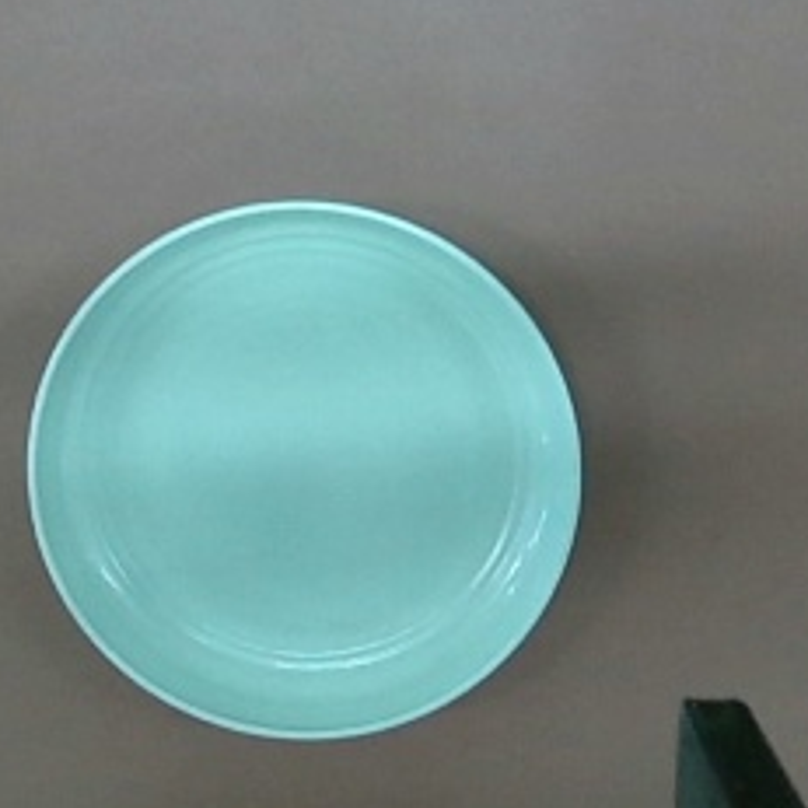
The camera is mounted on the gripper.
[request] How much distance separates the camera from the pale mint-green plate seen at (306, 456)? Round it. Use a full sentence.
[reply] Seen from the camera, the pale mint-green plate seen at (306, 456) lies at a depth of 50 centimetres.
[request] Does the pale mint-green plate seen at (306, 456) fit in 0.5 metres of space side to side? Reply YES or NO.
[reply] YES
